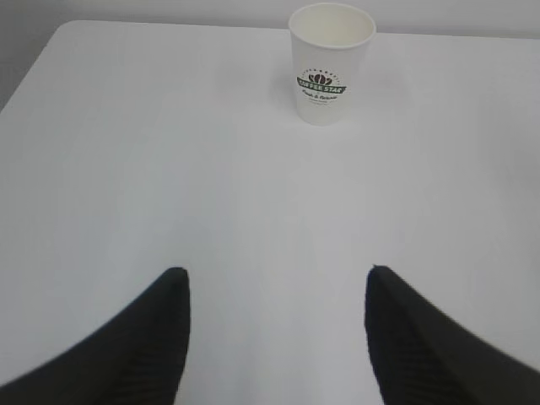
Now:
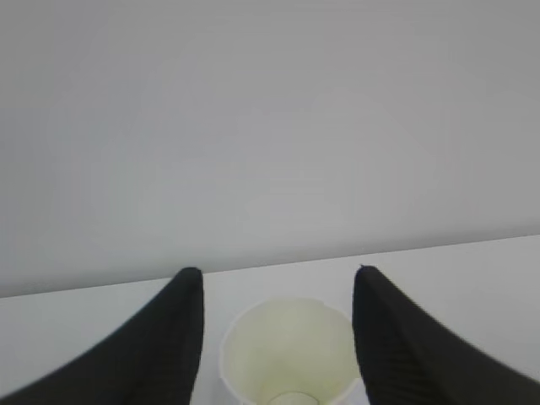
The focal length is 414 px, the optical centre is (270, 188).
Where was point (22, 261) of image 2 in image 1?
out of view
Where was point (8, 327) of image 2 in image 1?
[134, 37]
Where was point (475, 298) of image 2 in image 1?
[461, 62]
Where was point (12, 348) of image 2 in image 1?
[139, 47]
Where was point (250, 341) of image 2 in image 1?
[305, 28]
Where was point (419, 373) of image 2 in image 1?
on the gripper
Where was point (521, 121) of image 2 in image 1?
out of view
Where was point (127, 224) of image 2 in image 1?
out of view
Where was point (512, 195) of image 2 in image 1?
out of view
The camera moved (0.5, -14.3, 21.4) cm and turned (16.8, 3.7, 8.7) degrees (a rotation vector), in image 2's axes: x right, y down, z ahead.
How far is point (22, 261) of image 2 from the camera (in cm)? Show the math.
In image 1: out of view, so can't triangulate
Depth by eye ~ 45.7 cm
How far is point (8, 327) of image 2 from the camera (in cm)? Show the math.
In image 1: (134, 37)
Lens distortion: small
Corrected for the turn = (134, 37) rotated by (-16.8, -3.7, -8.7) degrees = (100, 185)
Shift in y = 185 - 327 = -142 px
Pixels from centre = 185 - 188 = -3 px
Depth = (focal length * move down - pixels from centre * move ahead) / shift = (414 * (-14.3) - (-3) * 21.4) / (-142) = (-5920.2 - (-64.2)) / (-142) = -5856 / (-142) = 41.2 cm
